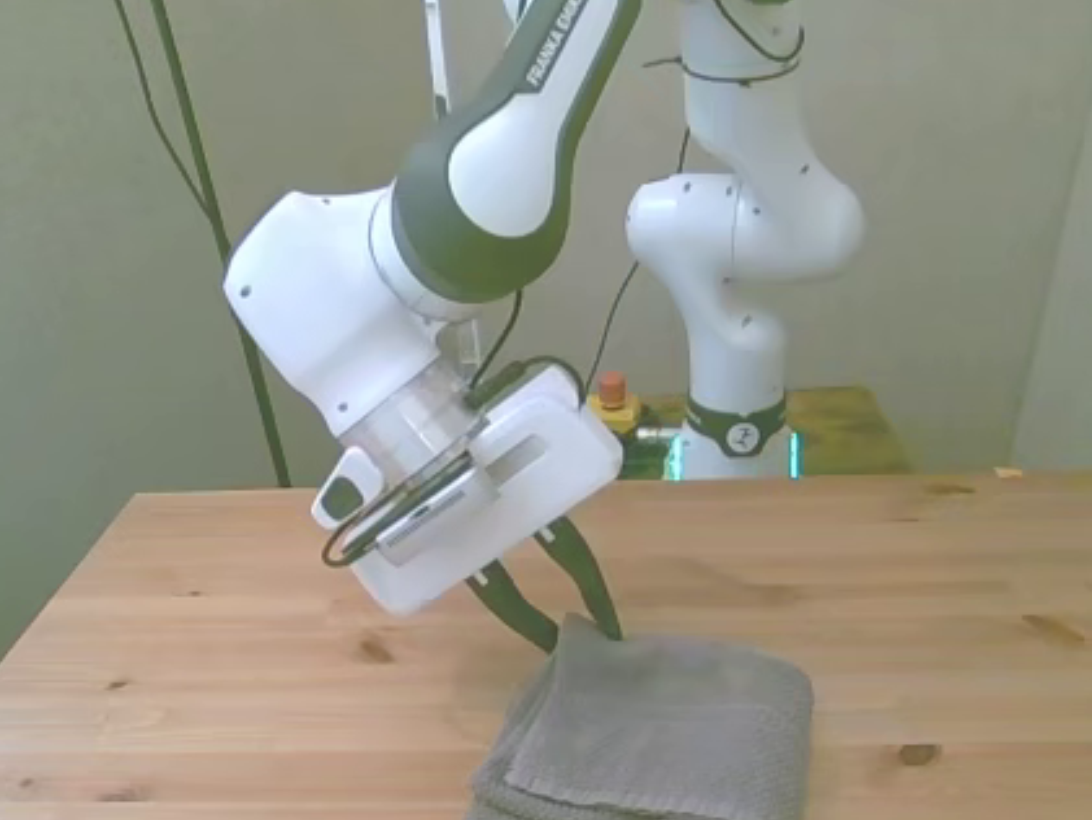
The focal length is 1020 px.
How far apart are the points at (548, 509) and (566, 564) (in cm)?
4.3
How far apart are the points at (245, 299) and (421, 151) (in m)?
0.14
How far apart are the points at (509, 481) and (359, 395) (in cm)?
10.7
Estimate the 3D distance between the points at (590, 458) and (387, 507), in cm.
13.6
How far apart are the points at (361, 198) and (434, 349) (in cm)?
10.3
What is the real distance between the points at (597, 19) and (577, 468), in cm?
26.7
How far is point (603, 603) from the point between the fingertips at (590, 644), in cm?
4.1
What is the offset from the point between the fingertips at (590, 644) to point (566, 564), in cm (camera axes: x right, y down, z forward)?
-1.6, -5.7, -3.8
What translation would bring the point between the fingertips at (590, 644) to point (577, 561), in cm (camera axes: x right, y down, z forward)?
-0.9, -5.8, -4.0
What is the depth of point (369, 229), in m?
0.64
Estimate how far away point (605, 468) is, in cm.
63.7
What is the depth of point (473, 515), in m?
0.66
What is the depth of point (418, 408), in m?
0.62
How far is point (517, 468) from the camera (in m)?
0.65
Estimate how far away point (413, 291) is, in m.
0.62
